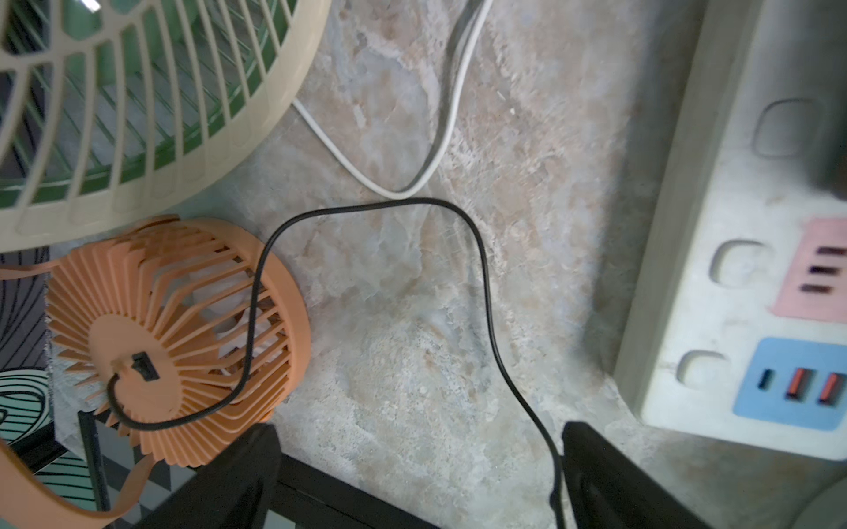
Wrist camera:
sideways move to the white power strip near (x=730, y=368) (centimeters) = right by 12
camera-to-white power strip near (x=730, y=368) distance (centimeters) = 11
